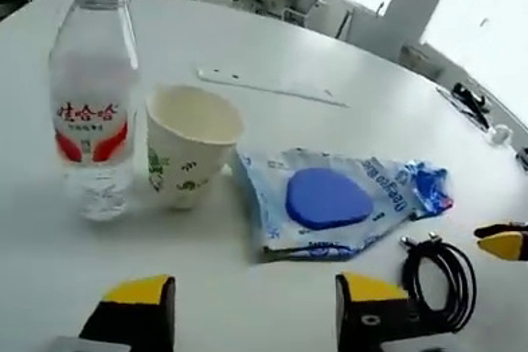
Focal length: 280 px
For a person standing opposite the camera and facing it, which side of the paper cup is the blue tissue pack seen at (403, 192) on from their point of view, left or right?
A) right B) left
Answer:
B)
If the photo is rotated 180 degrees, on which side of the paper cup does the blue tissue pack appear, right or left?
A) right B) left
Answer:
B)
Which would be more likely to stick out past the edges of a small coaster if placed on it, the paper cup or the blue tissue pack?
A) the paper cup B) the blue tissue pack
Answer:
B)
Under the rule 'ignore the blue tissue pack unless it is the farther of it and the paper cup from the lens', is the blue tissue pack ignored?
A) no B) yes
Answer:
A)
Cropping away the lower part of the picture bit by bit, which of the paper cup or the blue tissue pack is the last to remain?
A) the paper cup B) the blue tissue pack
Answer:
A)
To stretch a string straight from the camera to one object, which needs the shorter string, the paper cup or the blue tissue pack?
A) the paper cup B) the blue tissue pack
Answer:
A)
